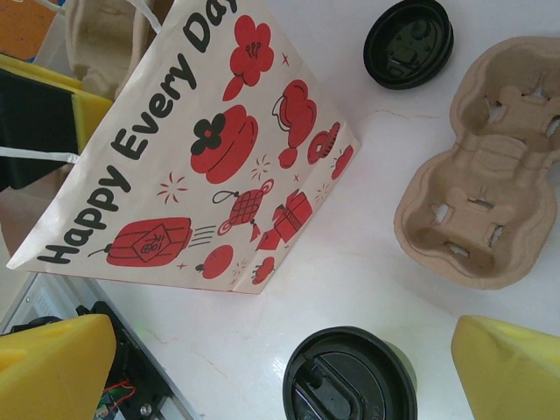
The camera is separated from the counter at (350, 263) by 36.0 centimeters.
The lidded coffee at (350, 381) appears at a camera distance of 21.3 centimeters.
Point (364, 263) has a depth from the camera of 35.3 centimeters.
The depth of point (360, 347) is 22.1 centimeters.
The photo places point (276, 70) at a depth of 23.1 centimeters.
